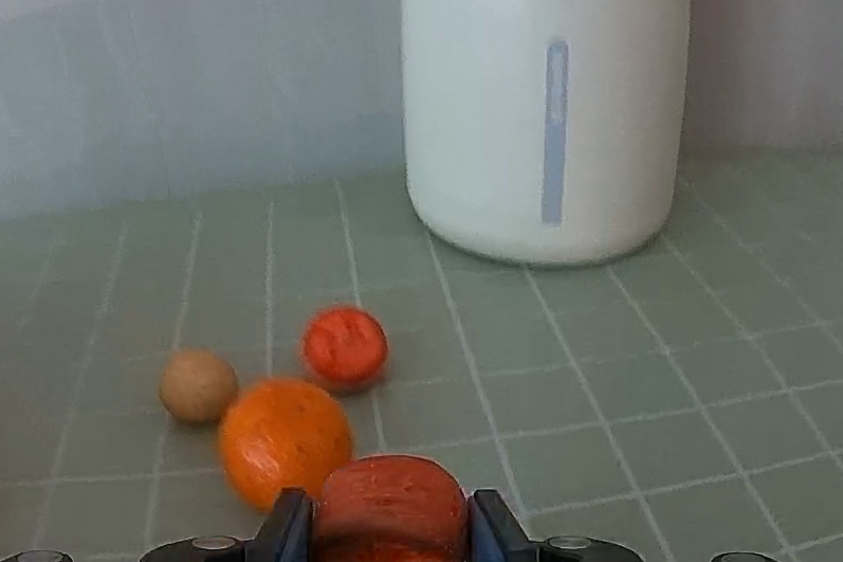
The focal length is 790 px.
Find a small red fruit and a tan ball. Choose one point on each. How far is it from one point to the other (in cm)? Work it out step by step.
Small red fruit: pixel (344, 345), depth ~ 26.8 cm
Tan ball: pixel (199, 386), depth ~ 25.4 cm
Gap across the image ~ 4.9 cm
Depth gap = 26.8 - 25.4 = 1.4 cm
Total distance = sqrt(gap across the image**2 + depth gap**2) = sqrt(4.9**2 + 1.4**2) = 5.1 cm
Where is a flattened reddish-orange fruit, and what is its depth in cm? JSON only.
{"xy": [391, 546], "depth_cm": 12.9}
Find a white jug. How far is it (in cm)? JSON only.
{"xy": [545, 10], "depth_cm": 27.8}
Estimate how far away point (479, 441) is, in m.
0.25
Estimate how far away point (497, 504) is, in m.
0.13
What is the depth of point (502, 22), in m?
0.28
